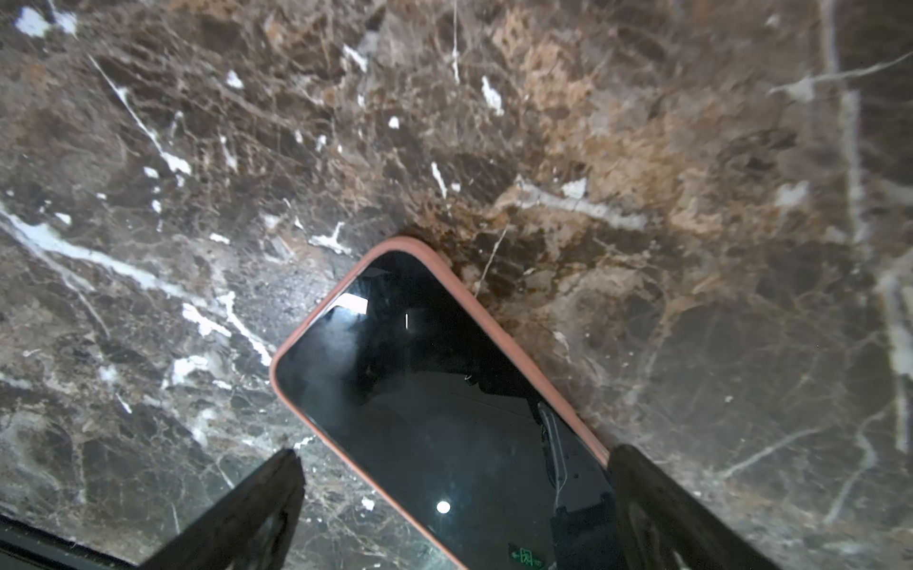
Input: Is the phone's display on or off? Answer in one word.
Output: Off
Input: how far in front of the tool tip is the phone near column 445, row 394, along the approach
(Unit: centimeters)
Output: About 2 centimeters, forward only.
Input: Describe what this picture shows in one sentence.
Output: A phone with a dark, reflective screen and a pinkish case lies on a brown marble-patterned surface, with two dark gripper fingers at the bottom of the view.
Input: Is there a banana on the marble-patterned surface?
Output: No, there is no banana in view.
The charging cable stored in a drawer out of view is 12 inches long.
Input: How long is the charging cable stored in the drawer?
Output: 12 inches
